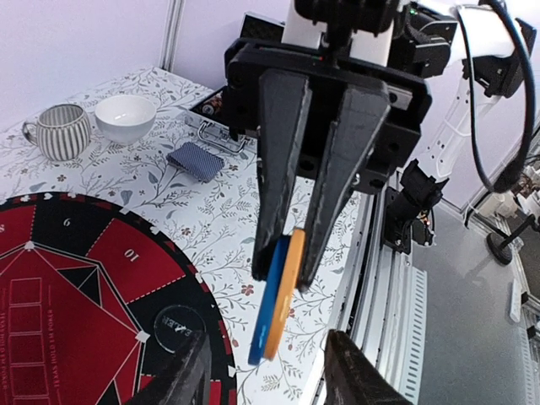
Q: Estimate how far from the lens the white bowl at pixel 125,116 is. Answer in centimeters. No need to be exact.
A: 50 cm.
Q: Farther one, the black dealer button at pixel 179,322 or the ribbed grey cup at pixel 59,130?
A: The ribbed grey cup.
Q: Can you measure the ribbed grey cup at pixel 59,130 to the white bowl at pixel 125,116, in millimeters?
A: 157 mm.
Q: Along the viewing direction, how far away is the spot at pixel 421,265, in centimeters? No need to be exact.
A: 50 cm.
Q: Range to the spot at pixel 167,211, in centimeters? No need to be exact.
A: 42 cm.
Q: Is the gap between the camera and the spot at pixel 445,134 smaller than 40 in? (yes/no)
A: Yes.
